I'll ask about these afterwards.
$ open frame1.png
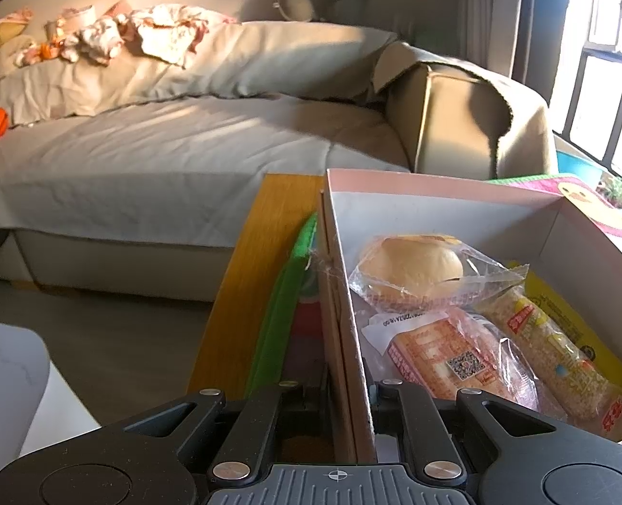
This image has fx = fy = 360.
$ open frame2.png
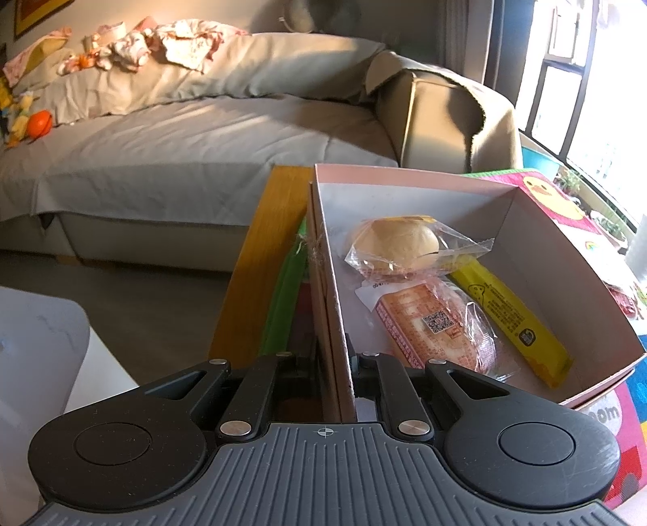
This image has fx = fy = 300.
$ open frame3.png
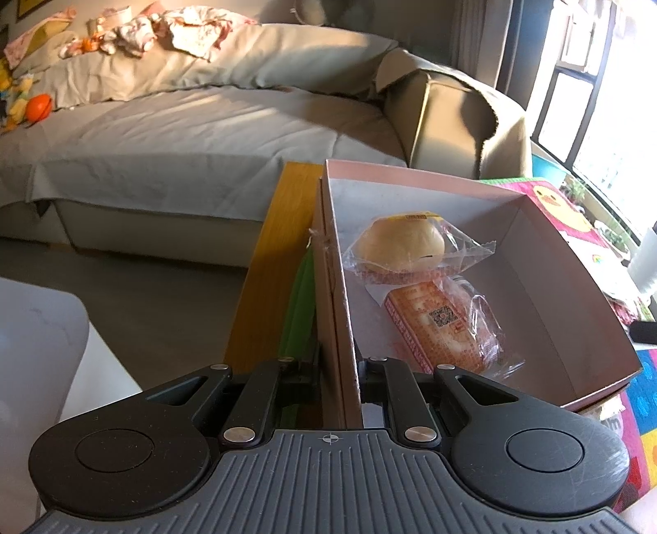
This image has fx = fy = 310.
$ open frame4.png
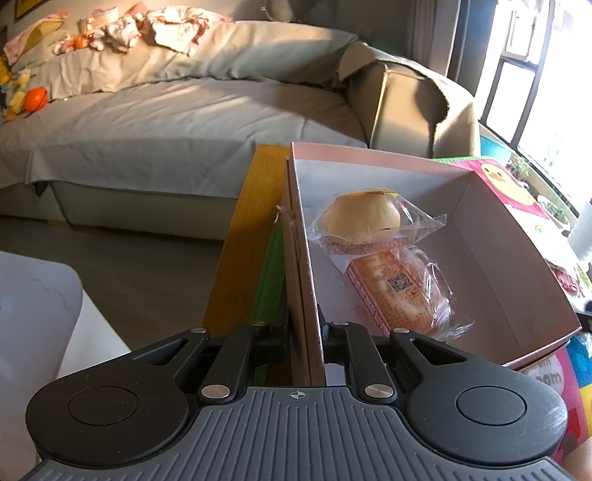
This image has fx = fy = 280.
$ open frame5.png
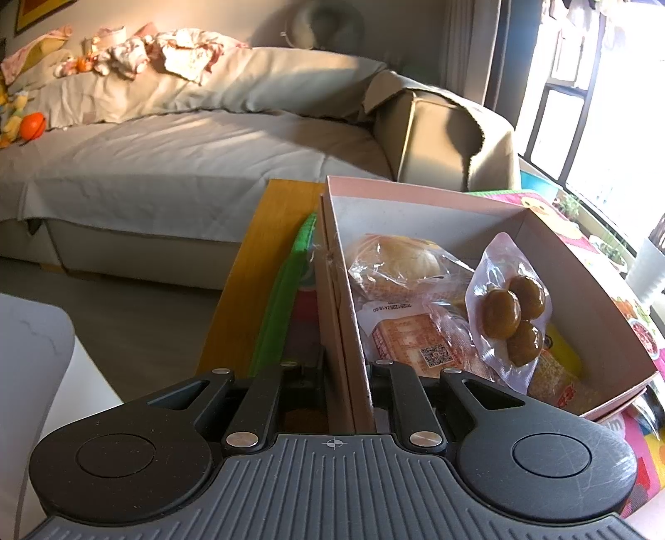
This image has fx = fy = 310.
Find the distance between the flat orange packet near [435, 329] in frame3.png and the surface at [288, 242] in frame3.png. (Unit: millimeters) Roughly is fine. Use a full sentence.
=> distance from the flat orange packet near [435, 329] in frame3.png to the surface at [288, 242] in frame3.png is roughly 149 millimetres
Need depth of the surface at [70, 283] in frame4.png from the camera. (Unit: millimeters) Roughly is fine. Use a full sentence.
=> The surface at [70, 283] in frame4.png sits 302 millimetres from the camera.
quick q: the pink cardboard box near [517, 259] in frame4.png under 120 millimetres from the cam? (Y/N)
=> N.
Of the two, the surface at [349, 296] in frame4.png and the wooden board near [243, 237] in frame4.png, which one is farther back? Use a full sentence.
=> Of the surface at [349, 296] in frame4.png and the wooden board near [243, 237] in frame4.png, the one with the larger depth is the wooden board near [243, 237] in frame4.png.
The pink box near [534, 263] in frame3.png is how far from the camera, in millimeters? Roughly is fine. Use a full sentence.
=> The pink box near [534, 263] in frame3.png appears at a camera distance of 229 millimetres.
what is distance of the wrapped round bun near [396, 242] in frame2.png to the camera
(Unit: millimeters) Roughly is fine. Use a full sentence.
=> The distance between the lens and the wrapped round bun near [396, 242] in frame2.png is 180 millimetres.
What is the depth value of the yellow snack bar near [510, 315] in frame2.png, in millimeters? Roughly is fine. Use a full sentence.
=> Measured from the camera, the yellow snack bar near [510, 315] in frame2.png is 186 millimetres away.
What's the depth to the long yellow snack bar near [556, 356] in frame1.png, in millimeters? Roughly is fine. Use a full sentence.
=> The distance from the camera to the long yellow snack bar near [556, 356] in frame1.png is 157 millimetres.
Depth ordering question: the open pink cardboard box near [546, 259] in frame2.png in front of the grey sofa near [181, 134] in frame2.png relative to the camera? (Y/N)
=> Y.
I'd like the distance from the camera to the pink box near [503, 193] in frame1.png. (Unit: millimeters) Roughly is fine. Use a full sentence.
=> The range from the camera to the pink box near [503, 193] in frame1.png is 227 millimetres.
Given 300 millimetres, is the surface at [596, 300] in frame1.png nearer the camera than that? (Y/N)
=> Y.
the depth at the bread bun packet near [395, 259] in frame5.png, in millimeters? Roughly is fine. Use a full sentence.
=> The camera is separated from the bread bun packet near [395, 259] in frame5.png by 179 millimetres.
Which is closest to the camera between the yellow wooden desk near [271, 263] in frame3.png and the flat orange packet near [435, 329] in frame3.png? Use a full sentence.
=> Comparing the yellow wooden desk near [271, 263] in frame3.png with the flat orange packet near [435, 329] in frame3.png, the nearer to the camera is the flat orange packet.
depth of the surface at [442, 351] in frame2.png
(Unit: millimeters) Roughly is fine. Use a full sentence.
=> Measured from the camera, the surface at [442, 351] in frame2.png is 147 millimetres away.
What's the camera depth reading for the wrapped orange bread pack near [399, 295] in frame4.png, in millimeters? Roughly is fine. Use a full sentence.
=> In camera coordinates, the wrapped orange bread pack near [399, 295] in frame4.png has a depth of 171 millimetres.
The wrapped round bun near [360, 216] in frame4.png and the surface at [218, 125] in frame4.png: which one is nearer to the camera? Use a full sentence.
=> Checking the wrapped round bun near [360, 216] in frame4.png against the surface at [218, 125] in frame4.png, the one with less depth is the wrapped round bun near [360, 216] in frame4.png.
